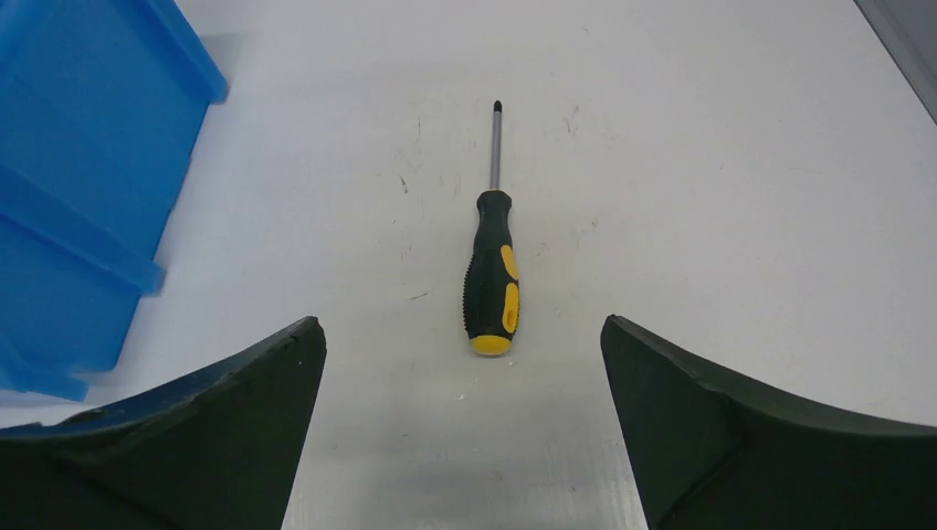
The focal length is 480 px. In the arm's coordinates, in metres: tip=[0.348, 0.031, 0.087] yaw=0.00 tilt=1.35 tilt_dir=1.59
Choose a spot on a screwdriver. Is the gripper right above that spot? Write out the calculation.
Screwdriver: at (493, 292)
Going straight down, the gripper lands at: (483, 382)
Gap right in the image ≈ 0.007 m
Gap up in the image ≈ 0.033 m
Image right, in the arm's axes = (cos(yaw), sin(yaw)) = (cos(0.00), sin(0.00)) = (1.000, 0.000)
Image up, in the arm's axes = (-sin(yaw), cos(yaw)) = (0.000, 1.000)
Move = gap right × image right + gap up × image up = 0.007 × (1.000, 0.000) + 0.033 × (0.000, 1.000) = (0.007, 0.033) m
Goal = tip + move = (0.348, 0.031) + (0.007, 0.033) = (0.355, 0.064) m
Distance to move = √(0.007² + 0.033²) = 0.034 m
Lined up (within 0.02 m)? 0.034 ≥ 0.02, so no
